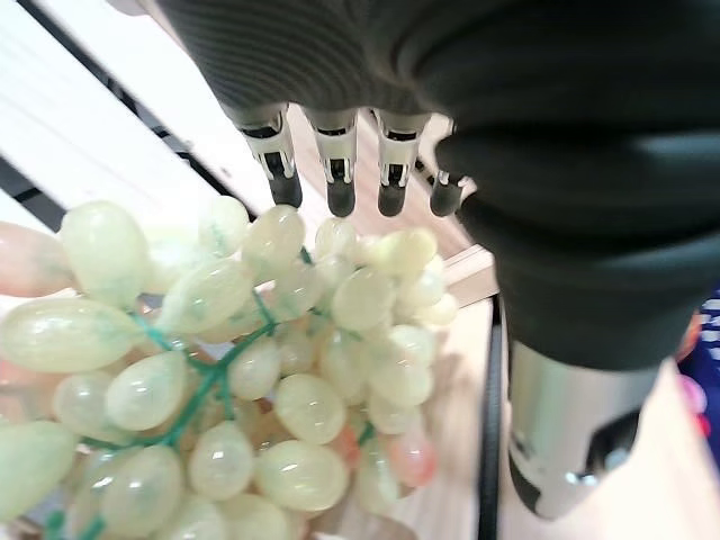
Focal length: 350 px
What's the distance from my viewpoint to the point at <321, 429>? about 4.7in
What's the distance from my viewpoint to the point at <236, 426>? about 4.5in
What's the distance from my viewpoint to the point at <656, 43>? about 1.4in
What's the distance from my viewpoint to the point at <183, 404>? about 4.4in
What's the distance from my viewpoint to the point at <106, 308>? about 4.2in
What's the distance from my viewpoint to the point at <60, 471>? about 3.6in
